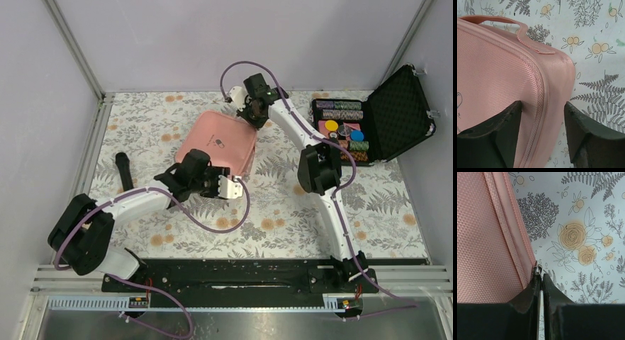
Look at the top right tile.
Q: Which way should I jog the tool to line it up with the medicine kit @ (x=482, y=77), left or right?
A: Left
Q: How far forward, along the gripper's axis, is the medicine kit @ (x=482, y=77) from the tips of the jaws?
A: 1.3 inches
